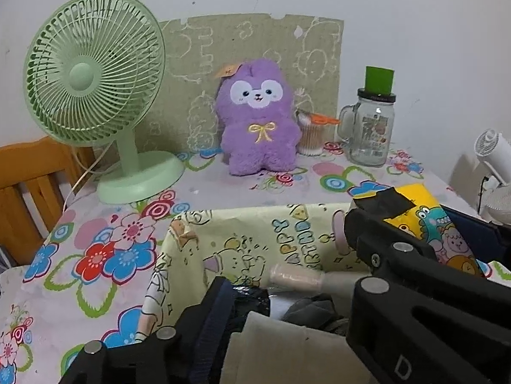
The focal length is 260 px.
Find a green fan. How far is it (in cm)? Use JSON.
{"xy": [93, 87], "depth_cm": 21.9}
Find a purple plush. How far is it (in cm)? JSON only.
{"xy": [257, 121], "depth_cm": 40.2}
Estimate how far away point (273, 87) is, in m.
0.419
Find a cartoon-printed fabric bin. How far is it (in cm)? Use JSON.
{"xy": [187, 258], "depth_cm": 17.0}
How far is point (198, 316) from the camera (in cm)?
8.5
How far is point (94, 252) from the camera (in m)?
0.265
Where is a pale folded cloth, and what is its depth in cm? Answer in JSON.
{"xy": [289, 378], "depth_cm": 11.6}
